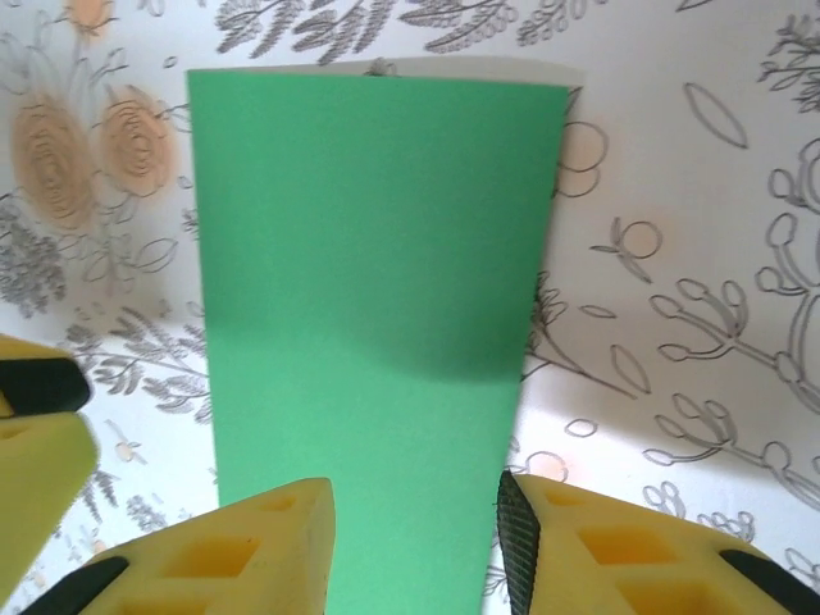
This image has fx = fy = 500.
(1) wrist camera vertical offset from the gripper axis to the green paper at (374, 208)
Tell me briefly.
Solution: Target offset 4 cm up.
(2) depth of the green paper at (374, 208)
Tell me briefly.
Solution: It's about 11 cm away.
